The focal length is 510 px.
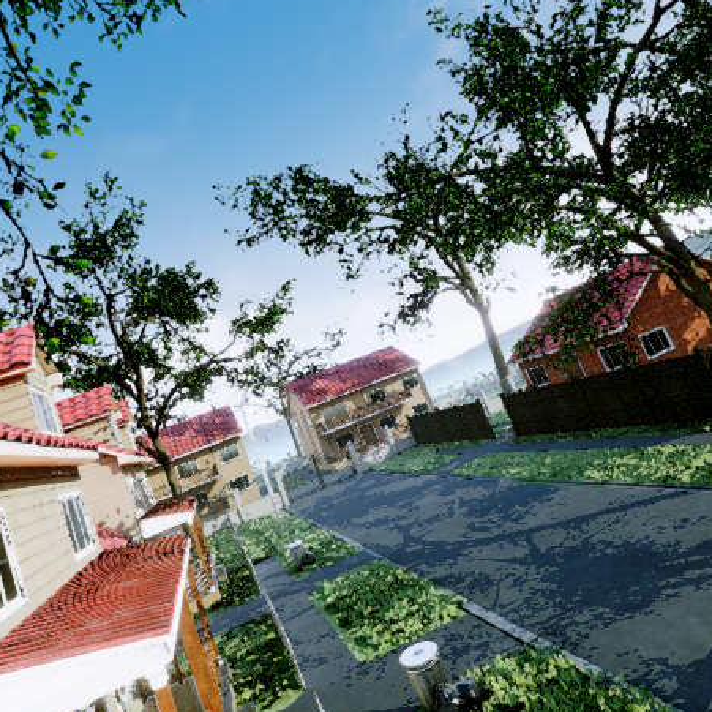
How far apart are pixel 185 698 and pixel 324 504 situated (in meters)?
21.8

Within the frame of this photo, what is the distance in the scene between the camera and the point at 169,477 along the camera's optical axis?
3367 cm

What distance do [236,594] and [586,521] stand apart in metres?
12.7

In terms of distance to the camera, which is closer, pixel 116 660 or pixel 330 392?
pixel 116 660

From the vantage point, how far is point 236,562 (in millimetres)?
25089

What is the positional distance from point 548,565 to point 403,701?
5205mm

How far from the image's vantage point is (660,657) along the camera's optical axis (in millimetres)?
8323

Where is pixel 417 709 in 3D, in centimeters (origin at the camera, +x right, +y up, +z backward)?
(99, -594, -896)

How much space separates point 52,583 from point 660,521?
13173 mm

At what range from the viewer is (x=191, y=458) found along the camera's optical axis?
46983mm

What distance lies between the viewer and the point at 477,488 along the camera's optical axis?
22.5 meters

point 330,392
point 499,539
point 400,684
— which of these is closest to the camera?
point 400,684

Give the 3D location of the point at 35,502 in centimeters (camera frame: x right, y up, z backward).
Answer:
(-570, -259, -875)

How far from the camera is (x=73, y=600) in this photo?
7.61 metres

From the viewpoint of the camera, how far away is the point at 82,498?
39.7 feet

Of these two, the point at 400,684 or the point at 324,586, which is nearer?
the point at 400,684

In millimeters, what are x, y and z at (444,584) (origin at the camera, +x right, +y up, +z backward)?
(2279, -6031, -13937)

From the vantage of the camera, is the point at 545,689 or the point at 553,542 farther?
the point at 553,542

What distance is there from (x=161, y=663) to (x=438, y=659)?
4875 mm

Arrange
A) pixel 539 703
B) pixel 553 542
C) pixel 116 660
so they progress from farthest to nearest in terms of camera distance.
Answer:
pixel 553 542, pixel 539 703, pixel 116 660

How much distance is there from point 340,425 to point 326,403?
264 cm

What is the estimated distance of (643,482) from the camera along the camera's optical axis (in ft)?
52.1

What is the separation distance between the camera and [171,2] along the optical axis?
46.0 ft
